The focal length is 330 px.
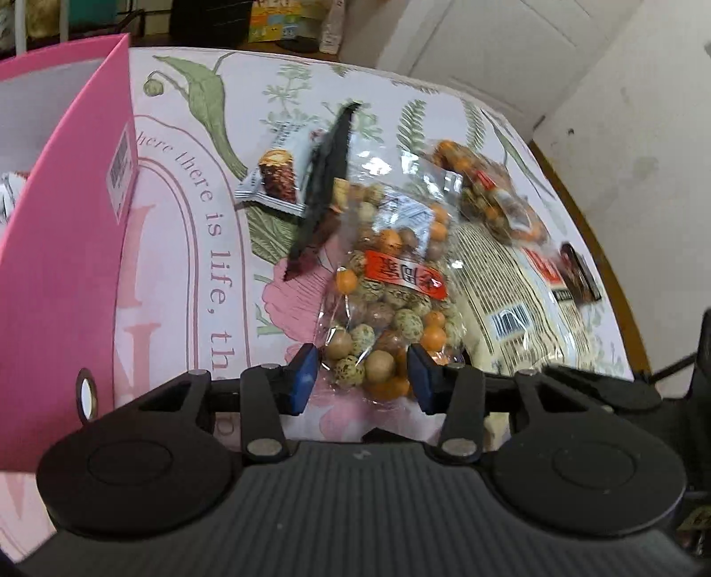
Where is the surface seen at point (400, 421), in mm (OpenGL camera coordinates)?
(23, -84, -175)

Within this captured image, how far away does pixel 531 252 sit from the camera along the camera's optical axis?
249 millimetres

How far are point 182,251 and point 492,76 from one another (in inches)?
58.25

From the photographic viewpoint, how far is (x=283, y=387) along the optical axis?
99 millimetres

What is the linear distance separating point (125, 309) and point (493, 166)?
33.9 centimetres

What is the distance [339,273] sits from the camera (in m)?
0.179

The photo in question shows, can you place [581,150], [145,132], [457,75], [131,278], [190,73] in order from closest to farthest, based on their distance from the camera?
[131,278]
[145,132]
[190,73]
[457,75]
[581,150]

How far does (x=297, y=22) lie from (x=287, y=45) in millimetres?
158

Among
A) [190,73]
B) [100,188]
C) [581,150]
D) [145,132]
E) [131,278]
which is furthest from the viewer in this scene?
[581,150]

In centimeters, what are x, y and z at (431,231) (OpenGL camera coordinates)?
(4.9, 2.9, -22.0)

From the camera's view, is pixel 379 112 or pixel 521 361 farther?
pixel 379 112

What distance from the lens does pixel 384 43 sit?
1043mm

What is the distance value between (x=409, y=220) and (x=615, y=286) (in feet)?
4.809

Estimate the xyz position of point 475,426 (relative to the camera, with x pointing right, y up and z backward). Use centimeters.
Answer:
(2.7, -3.5, -6.7)

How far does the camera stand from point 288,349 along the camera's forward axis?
0.176 meters

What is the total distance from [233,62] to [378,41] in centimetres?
103.7

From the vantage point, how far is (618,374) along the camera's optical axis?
0.277 metres

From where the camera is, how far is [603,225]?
3.994 feet

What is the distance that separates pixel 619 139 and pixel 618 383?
1.546 meters

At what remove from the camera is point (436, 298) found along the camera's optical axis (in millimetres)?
194

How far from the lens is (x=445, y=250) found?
22.1 centimetres

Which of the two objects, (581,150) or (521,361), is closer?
(521,361)

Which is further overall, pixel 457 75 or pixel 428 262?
pixel 457 75
